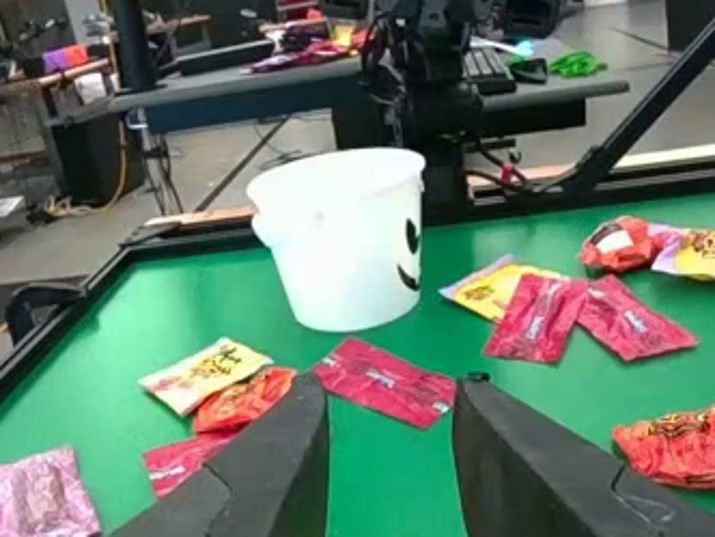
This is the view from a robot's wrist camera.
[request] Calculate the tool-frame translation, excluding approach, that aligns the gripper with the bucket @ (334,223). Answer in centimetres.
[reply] Left by 0.8 centimeters; down by 7.6 centimeters.
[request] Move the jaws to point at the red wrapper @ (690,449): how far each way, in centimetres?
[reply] Right by 16.9 centimeters; down by 14.0 centimeters.
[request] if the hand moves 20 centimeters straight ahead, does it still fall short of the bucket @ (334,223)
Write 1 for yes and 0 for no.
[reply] 1
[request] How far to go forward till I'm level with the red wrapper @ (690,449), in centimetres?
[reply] ~20.2 centimeters.
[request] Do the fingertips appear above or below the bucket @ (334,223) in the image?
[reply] Below.
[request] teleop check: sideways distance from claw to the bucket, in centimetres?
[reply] Left by 0.8 centimeters.
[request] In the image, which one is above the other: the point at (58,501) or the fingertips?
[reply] The fingertips.
